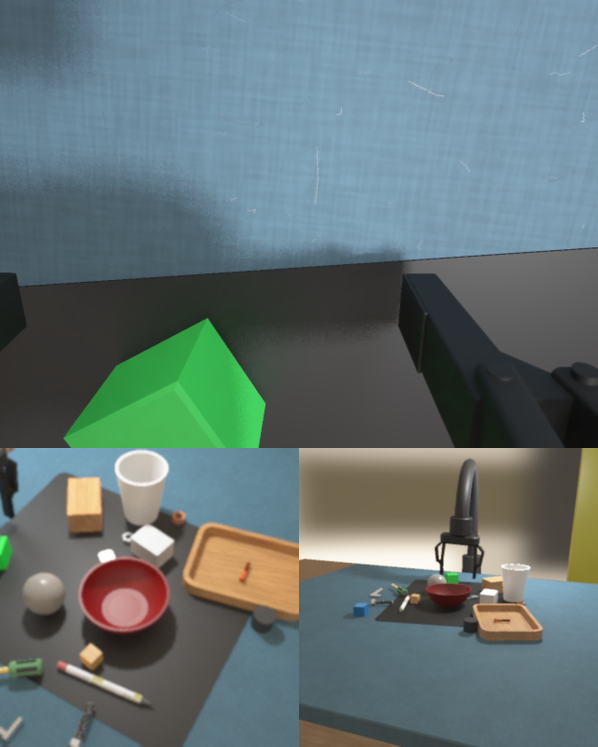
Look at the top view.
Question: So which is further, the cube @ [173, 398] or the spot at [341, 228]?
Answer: the spot at [341, 228]

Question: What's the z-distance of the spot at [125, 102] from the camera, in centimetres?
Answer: 13.2 cm

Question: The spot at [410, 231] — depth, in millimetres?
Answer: 139 mm

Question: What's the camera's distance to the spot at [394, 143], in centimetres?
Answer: 13.2 cm

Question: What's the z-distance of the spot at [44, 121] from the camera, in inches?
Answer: 5.3 in

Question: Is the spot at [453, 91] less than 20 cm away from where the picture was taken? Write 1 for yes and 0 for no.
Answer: 1

